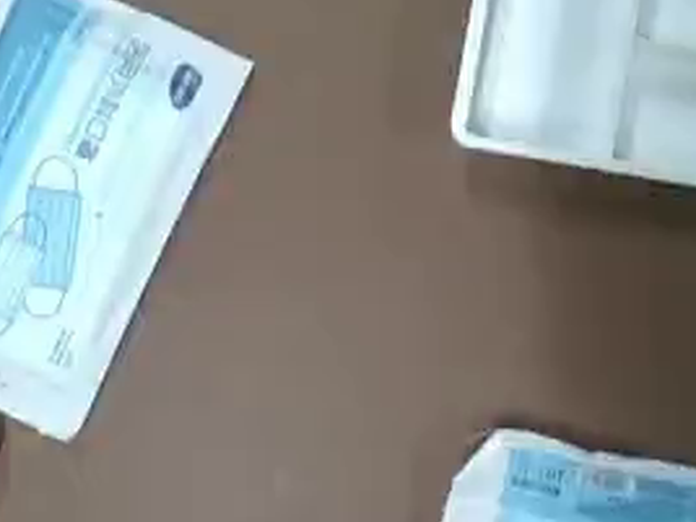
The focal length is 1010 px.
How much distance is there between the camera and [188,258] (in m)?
0.594

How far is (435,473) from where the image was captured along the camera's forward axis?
0.582 m

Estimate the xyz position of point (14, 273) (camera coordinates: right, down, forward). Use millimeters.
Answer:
(-192, 8, 593)

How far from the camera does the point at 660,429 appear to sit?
0.572 meters

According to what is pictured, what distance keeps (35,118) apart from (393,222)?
21.3 cm

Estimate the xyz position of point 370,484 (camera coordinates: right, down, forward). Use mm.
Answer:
(13, 132, 586)

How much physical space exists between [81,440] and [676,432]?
1.147 feet

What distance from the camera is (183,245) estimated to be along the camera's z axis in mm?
594

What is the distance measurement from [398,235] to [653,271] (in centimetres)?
14.8

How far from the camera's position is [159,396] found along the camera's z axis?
0.596 m

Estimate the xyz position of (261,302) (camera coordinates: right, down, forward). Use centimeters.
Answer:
(-5.0, 2.5, 59.1)

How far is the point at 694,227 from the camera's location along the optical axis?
1.875ft

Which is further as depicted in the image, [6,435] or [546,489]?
[6,435]

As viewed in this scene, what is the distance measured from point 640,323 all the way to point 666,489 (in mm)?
96

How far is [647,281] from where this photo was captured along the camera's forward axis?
1.880ft

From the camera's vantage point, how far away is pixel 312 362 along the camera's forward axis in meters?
0.589

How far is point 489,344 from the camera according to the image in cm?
58.0

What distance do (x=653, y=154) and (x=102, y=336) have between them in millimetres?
333

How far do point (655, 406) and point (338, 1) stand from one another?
29.6cm
